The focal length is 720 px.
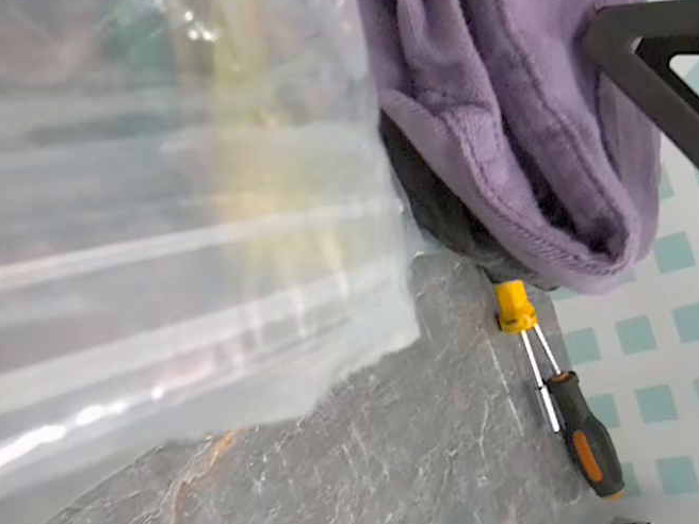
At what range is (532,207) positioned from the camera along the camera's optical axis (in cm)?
22.9

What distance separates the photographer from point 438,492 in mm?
426

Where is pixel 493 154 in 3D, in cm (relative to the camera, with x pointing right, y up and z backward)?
(4.1, 3.0, -22.1)

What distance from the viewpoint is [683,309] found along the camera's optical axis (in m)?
0.698

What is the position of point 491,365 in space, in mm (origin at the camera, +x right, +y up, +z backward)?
(97, -69, -534)

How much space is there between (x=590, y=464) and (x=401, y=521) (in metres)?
0.260

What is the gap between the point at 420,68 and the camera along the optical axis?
0.230m

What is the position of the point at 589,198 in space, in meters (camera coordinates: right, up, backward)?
(0.069, 0.018, -0.227)

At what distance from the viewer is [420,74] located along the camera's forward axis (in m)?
0.230

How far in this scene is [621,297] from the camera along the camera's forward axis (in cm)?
72.7

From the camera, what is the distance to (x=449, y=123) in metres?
0.216

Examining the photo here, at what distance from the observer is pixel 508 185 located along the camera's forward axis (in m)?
0.224

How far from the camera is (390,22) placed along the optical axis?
0.780 ft
